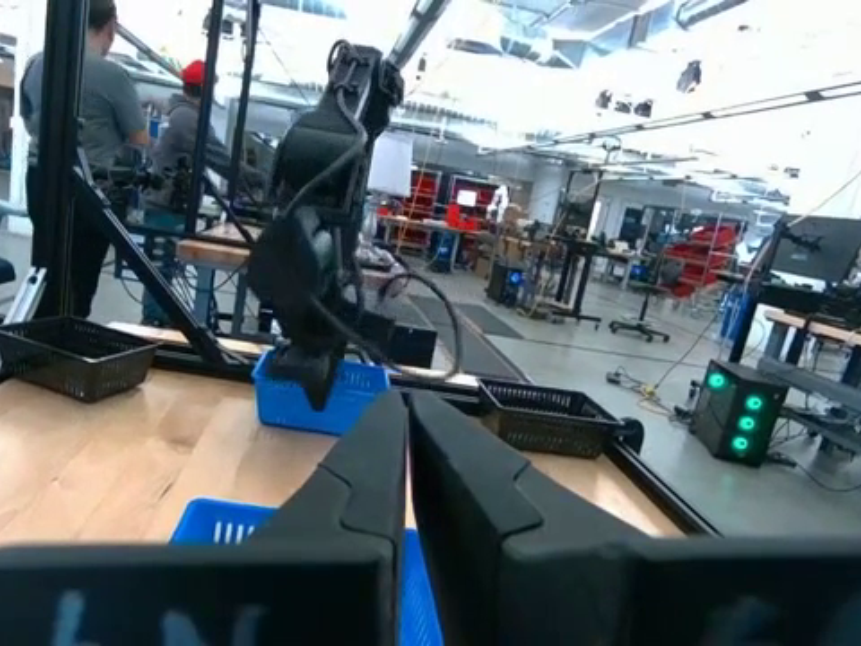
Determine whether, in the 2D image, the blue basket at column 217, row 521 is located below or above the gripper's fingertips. The blue basket at column 217, row 521 appears below the gripper's fingertips in the 2D image.
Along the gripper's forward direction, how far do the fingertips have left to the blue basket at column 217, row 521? 19.6 cm along the approach axis.
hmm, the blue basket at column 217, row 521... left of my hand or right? Hmm, left.
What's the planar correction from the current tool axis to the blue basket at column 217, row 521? The gripper should go 9.8 cm to the left and 18.9 cm down.
